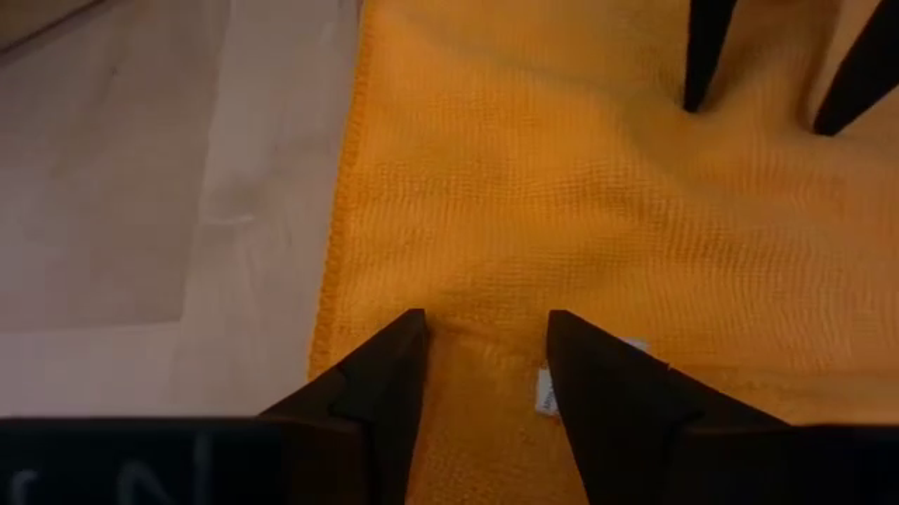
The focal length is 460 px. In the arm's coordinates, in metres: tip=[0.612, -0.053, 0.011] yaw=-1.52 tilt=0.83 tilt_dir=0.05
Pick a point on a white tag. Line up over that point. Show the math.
White tag: pixel (541, 394)
Spot straight below the gripper: (495, 336)
Error right in the picture ≈ 0.010 m
Error up in the picture ≈ -0.014 m
Picture right, in the arm's axes = (cos(yaw), sin(yaw)) = (cos(-1.52), sin(-1.52)) = (0.051, -0.999)
Picture up, in the arm's axes = (-sin(yaw), cos(yaw)) = (0.999, 0.051)
Move = error right * picture right + error up * picture up = 0.010 * (0.051, -0.999) + (-0.014) * (0.999, 0.051) = (-0.013, -0.011) m
Goal = tip + move = (0.612, -0.053) + (-0.013, -0.011) = (0.599, -0.064) m
Distance to move = sqrt((-0.013)^2 + (-0.011)^2) = 0.017 m
Lined up to begin with (within 0.02 m)? 0.017 < 0.02, so yes
